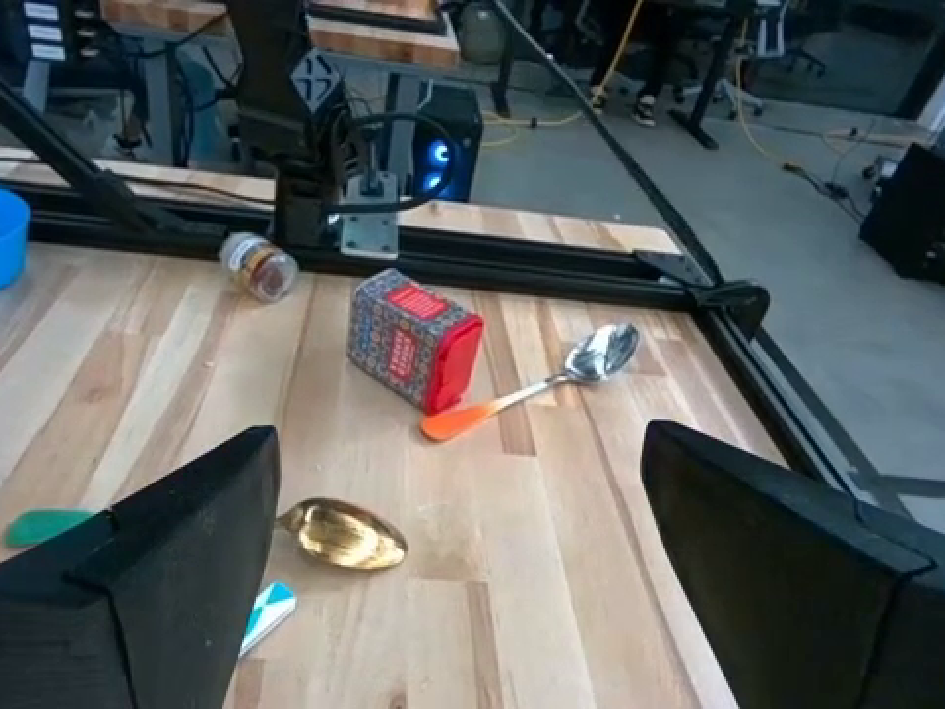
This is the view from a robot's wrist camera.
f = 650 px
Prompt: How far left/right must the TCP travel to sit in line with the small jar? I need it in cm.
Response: 13.1 centimetres left.

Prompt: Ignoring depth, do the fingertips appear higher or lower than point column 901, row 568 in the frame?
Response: The fingertips are higher in the frame.

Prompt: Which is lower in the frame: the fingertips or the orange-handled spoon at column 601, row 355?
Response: In the frame, the fingertips appear lower than the orange-handled spoon at column 601, row 355.

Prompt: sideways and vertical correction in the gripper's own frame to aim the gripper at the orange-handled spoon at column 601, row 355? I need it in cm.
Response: Move the gripper 12.8 centimetres right and 11.7 centimetres down.

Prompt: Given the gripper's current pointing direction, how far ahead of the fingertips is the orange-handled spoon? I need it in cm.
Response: That'd be 35.8 centimetres.

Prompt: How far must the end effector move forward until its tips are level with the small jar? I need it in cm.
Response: The small jar: 39.9 centimetres.

